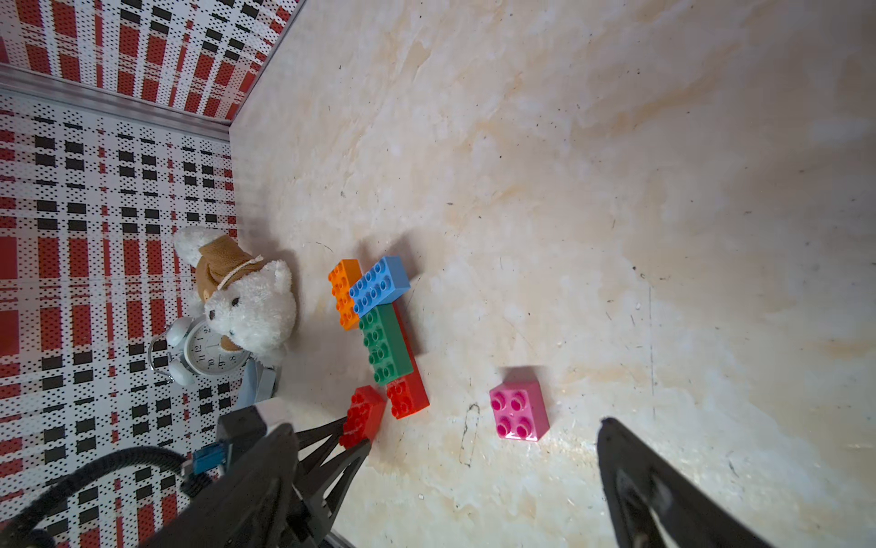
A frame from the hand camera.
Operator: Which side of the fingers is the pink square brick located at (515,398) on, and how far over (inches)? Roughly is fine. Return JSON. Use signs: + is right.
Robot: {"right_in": 2}
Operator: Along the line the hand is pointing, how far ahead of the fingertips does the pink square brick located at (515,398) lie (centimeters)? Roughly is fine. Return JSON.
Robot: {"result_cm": 9}
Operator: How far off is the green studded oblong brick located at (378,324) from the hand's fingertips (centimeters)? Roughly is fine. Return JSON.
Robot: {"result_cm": 20}
